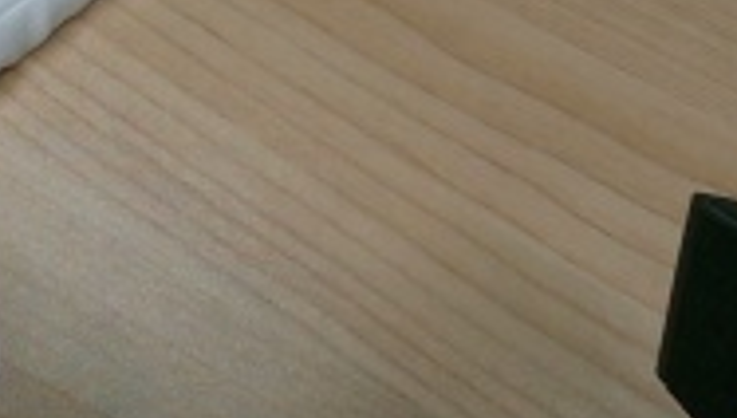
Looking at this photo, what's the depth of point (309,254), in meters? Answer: 0.131
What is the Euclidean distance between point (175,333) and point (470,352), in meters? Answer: 0.043
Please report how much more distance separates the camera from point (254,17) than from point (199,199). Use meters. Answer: 0.026
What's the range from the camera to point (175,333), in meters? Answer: 0.118
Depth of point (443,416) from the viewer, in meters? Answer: 0.121
